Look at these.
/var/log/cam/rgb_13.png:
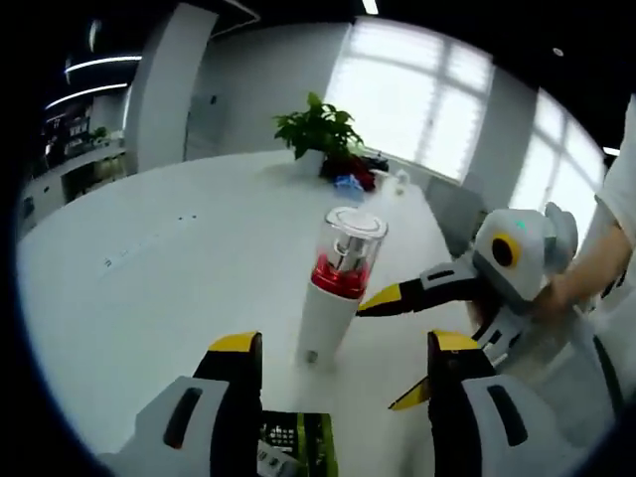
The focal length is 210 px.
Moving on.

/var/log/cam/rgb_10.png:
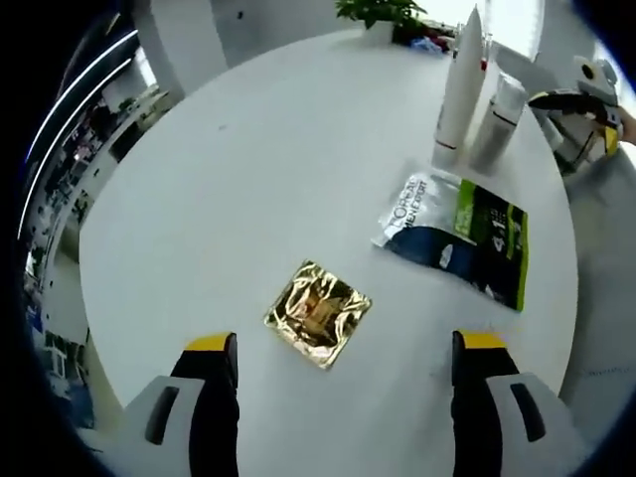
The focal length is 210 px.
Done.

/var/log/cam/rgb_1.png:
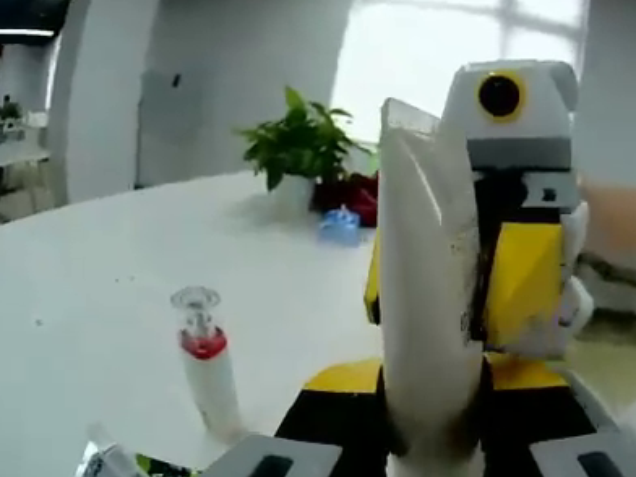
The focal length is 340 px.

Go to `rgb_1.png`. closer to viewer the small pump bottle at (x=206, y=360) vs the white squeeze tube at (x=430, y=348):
The white squeeze tube.
